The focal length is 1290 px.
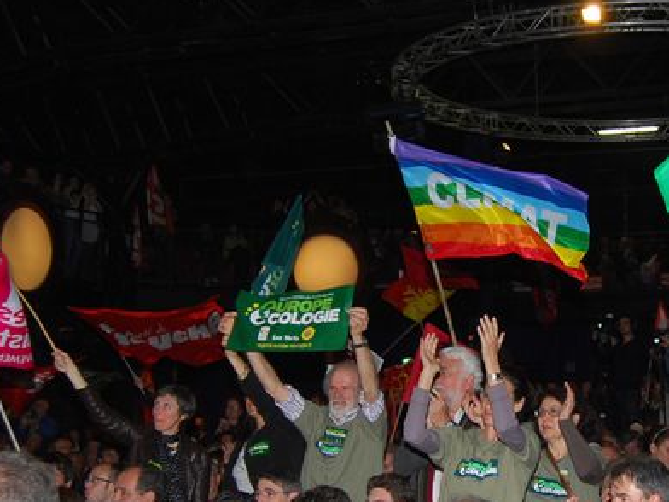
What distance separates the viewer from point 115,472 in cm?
900

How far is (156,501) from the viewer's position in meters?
7.84

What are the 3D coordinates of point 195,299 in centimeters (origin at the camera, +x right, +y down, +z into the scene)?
(-224, 80, 2160)

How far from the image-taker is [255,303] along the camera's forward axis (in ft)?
32.8

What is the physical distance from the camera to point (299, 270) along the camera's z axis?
57.2ft

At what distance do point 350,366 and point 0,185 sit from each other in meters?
10.1

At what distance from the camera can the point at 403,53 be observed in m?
14.6

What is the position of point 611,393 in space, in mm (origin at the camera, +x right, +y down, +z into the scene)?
(4574, 2354, 20958)

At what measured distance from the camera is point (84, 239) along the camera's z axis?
19.5 metres

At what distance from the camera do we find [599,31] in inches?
497

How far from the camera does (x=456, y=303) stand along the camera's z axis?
75.2 feet

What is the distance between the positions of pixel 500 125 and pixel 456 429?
33.2ft

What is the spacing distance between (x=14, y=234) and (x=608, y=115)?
29.6 ft

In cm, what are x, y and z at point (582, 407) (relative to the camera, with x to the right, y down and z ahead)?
(368, 232, 1888)

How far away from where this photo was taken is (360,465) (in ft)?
27.6
